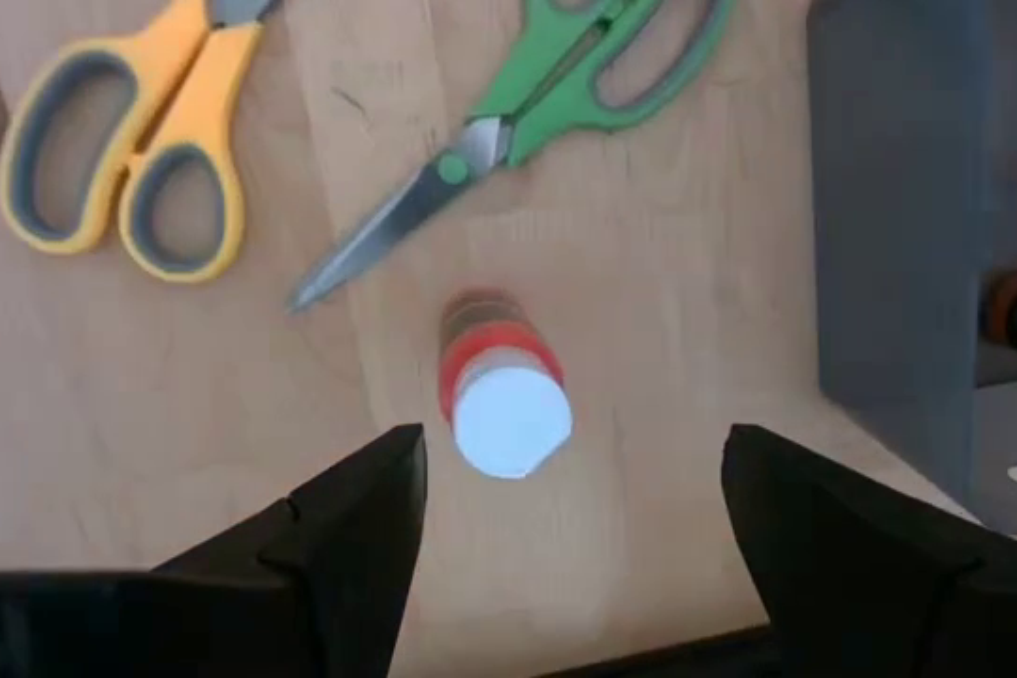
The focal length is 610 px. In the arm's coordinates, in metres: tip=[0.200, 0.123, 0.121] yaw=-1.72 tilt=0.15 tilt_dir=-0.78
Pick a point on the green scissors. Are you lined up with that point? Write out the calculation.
Green scissors: pixel (539, 113)
Where the gripper would land: (550, 393)
Offset right in the image ≈ 0.008 m
Offset up in the image ≈ 0.070 m
Image right, in the arm's axes = (cos(yaw), sin(yaw)) = (cos(-1.72), sin(-1.72)) = (-0.149, -0.989)
Image up, in the arm's axes = (-sin(yaw), cos(yaw)) = (0.989, -0.149)
Move = offset right × image right + offset up × image up = 0.008 × (-0.149, -0.989) + 0.070 × (0.989, -0.149) = (0.068, -0.018) m
Goal = tip + move = (0.200, 0.123) + (0.068, -0.018) = (0.268, 0.105) m
Length of the move = √(0.068² + (-0.018)²) = 0.070 m
Lined up (within 0.02 m)? 0.070 ≥ 0.02, so no
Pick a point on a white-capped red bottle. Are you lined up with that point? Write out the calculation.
White-capped red bottle: pixel (509, 400)
Where the gripper would land: (550, 393)
Offset right in the image ≈ -0.009 m
Offset up in the image ≈ -0.001 m
Image right, in the arm's axes = (cos(yaw), sin(yaw)) = (cos(-1.72), sin(-1.72)) = (-0.149, -0.989)
Image up, in the arm's axes = (-sin(yaw), cos(yaw)) = (0.989, -0.149)
Move = offset right × image right + offset up × image up = -0.009 × (-0.149, -0.989) + (-0.001) × (0.989, -0.149) = (0.000, 0.009) m
Goal = tip + move = (0.200, 0.123) + (0.000, 0.009) = (0.200, 0.132) m
Length of the move = √(0.000² + 0.009²) = 0.009 m
Lined up (within 0.02 m)? 0.009 < 0.02, so yes
